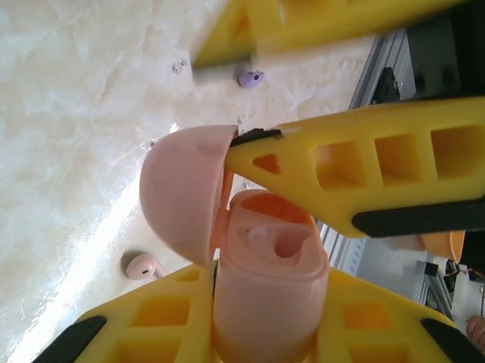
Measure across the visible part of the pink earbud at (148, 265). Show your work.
Physical size ≈ 2.2 cm
Opposite edges: (126, 268), (161, 264)
Apparent size = √((161 − 126)² + (268 − 264)²) = 35 px
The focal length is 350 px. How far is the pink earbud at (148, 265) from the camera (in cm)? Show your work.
Depth = focal length × physical size ÷ apparent size = 350 × 2.2 ÷ 35 = 22.0 cm
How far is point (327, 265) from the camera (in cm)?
6.2
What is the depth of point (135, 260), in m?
0.21
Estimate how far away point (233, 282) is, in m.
0.06
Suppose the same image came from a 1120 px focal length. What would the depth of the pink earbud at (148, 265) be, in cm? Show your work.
Depth = focal length × physical size ÷ apparent size = 1120 × 2.2 ÷ 35 = 70.4 cm
